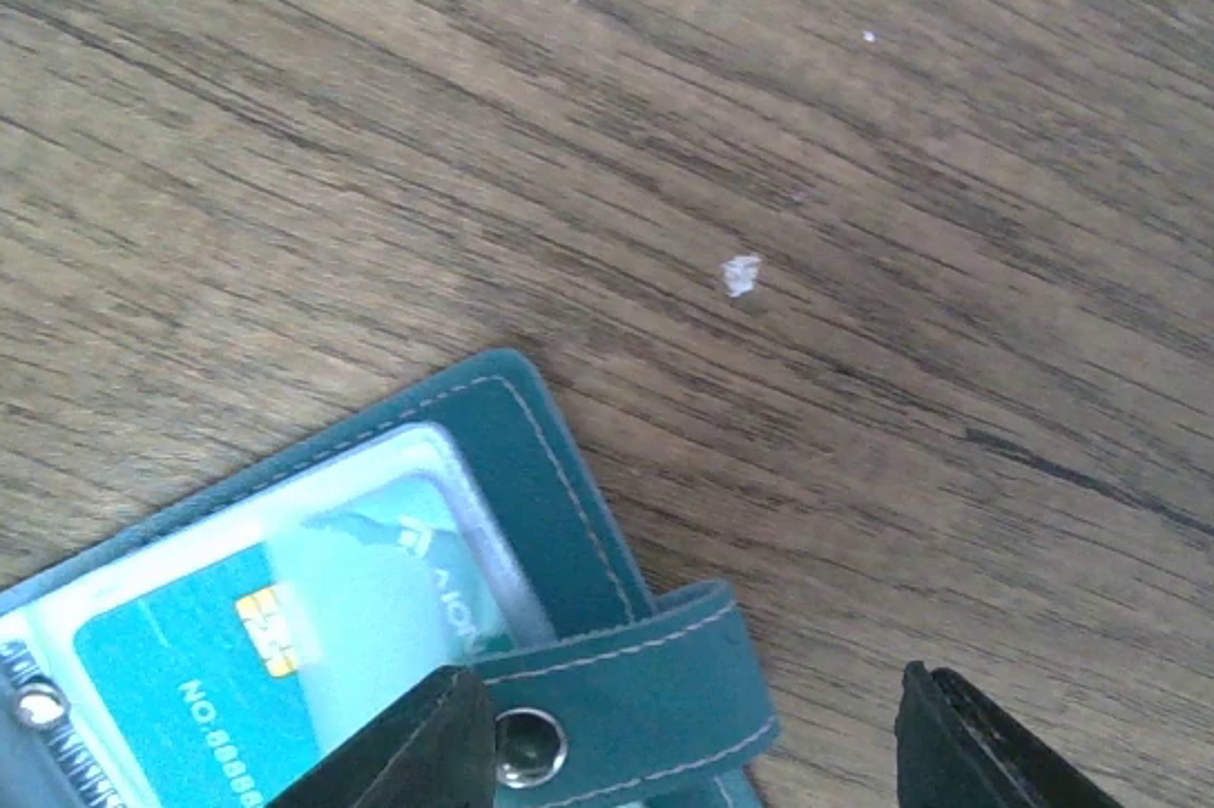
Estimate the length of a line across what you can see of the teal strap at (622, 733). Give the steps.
Physical size ≈ 2.1 cm
Endpoints: (590, 635), (644, 798)
Apparent size = √((644 - 590)² + (798 - 635)²) = 172 px
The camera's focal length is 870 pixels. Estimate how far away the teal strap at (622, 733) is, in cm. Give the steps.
Depth = focal length × physical size / apparent size = 870 × 2.1 / 172 = 10.6 cm
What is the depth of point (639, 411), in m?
0.12
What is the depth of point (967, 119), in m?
0.12
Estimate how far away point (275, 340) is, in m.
0.12
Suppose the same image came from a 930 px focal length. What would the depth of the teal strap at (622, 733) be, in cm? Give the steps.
Depth = focal length × physical size / apparent size = 930 × 2.1 / 172 = 11.4 cm
